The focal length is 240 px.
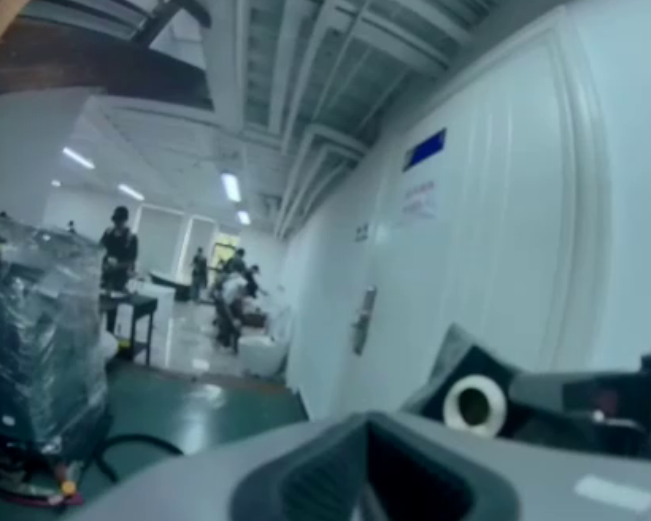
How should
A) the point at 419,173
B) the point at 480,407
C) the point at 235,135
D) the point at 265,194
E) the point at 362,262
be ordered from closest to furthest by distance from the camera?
1. the point at 480,407
2. the point at 419,173
3. the point at 362,262
4. the point at 235,135
5. the point at 265,194

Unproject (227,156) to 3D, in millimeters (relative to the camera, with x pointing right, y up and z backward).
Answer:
(-1391, 1480, -3278)

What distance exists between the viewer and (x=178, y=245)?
4.819 meters

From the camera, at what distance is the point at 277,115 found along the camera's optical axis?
5.925 ft

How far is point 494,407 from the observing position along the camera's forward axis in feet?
0.464

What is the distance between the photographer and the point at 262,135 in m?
2.255

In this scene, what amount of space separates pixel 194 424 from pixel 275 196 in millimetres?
3664

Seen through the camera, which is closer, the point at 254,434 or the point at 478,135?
the point at 478,135

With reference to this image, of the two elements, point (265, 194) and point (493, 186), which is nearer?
point (493, 186)

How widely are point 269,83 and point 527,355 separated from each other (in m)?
2.364

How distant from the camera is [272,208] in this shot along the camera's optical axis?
4224 mm

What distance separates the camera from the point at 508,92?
568 mm

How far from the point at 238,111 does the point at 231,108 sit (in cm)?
7.2

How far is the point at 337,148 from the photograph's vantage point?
192.5 centimetres

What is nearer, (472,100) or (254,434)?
(472,100)

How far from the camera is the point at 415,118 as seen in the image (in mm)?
1146

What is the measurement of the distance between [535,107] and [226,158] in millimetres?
3499

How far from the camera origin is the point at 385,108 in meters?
1.718

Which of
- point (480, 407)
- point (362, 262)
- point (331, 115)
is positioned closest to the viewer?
point (480, 407)

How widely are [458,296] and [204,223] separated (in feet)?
16.888

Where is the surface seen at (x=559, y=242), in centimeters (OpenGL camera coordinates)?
(47.3, 5.6, -35.6)

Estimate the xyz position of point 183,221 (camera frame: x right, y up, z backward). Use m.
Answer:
(-2.901, 0.841, -4.687)

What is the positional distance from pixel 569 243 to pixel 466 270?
0.932 ft
